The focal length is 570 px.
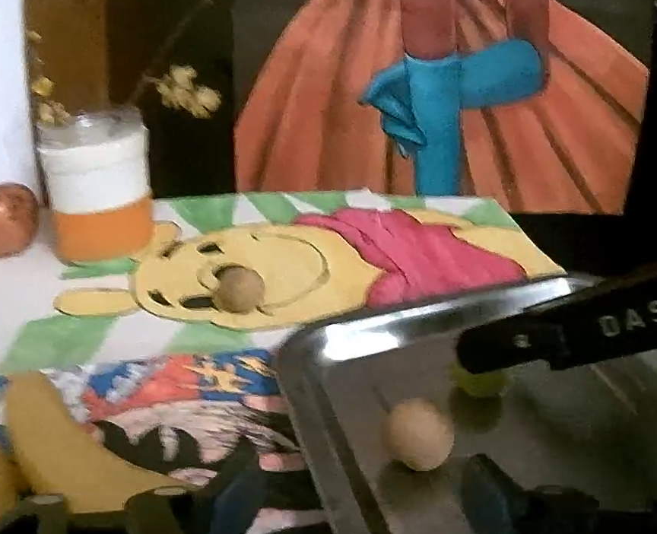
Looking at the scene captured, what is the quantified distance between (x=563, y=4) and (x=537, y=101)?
14.8cm

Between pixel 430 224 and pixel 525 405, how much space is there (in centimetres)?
25.1

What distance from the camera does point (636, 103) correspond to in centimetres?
74.3

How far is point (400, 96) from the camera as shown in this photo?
707 mm

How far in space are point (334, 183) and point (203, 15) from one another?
0.282 meters

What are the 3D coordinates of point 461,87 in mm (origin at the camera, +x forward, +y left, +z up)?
(709, -172, 240)

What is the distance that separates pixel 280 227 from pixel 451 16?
1.361 ft

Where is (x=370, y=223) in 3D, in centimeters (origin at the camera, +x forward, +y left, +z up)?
(46.5, -3.5, 3.6)

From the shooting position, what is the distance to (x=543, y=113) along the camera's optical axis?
73.6cm

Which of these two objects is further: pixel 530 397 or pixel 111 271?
pixel 111 271

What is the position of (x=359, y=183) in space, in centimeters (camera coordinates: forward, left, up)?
(75.3, -4.1, 11.2)

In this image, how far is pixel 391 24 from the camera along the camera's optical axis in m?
0.667

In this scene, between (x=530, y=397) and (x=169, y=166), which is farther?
(x=169, y=166)

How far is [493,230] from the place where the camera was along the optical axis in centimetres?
47.2

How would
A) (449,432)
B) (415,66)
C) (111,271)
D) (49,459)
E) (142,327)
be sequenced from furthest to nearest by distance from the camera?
1. (415,66)
2. (111,271)
3. (142,327)
4. (449,432)
5. (49,459)

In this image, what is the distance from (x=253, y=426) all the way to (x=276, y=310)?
109 millimetres

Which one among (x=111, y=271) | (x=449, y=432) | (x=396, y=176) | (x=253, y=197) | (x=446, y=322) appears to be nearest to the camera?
(x=449, y=432)

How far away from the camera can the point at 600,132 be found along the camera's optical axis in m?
0.758

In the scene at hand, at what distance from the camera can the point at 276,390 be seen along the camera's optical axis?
0.876 ft

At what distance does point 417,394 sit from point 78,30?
41.1 cm

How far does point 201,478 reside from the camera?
0.215 metres

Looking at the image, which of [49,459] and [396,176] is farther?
[396,176]

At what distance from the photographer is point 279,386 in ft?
0.817
